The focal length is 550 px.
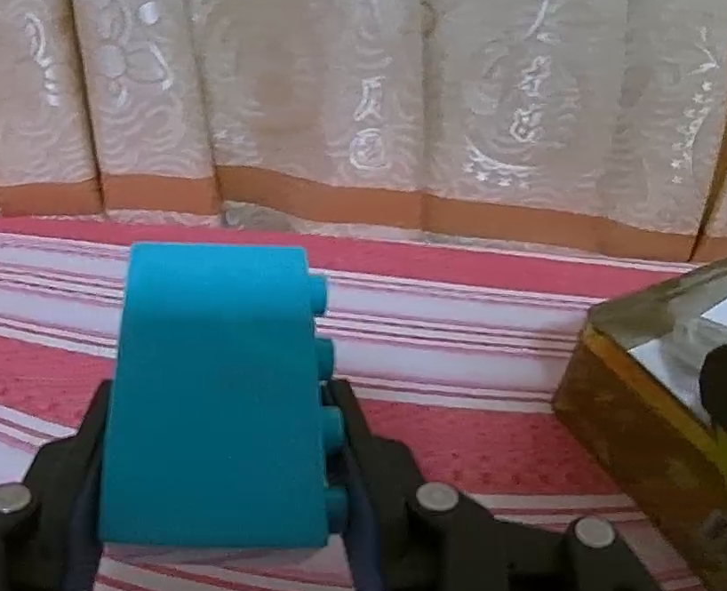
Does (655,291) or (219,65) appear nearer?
(655,291)

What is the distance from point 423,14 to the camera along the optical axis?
332mm

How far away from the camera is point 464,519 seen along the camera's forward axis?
0.08 m

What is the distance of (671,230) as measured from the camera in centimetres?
42.4

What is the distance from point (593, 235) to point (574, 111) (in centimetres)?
11.0

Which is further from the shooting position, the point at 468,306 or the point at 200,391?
the point at 468,306

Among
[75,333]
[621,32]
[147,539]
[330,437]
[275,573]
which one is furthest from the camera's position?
[621,32]

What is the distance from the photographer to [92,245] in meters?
0.35

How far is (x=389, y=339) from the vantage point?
30.0cm

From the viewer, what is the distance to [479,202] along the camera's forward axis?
0.41 m

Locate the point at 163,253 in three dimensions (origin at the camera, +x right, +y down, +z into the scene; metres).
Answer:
(-0.039, -0.008, 0.102)

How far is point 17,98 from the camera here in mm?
317

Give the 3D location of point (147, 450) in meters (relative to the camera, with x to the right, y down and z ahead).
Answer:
(-0.034, 0.026, 0.081)

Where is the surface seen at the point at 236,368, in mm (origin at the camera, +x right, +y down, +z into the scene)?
(-22, 13, 92)

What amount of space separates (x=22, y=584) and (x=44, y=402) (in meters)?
0.19

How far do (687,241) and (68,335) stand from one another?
0.49 m

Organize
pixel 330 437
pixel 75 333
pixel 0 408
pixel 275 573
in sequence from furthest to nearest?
1. pixel 75 333
2. pixel 0 408
3. pixel 275 573
4. pixel 330 437

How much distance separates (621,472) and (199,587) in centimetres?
18.4

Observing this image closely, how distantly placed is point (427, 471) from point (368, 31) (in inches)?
10.19

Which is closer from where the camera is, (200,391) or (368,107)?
(200,391)

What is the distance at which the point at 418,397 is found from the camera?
262mm

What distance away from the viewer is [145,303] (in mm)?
95
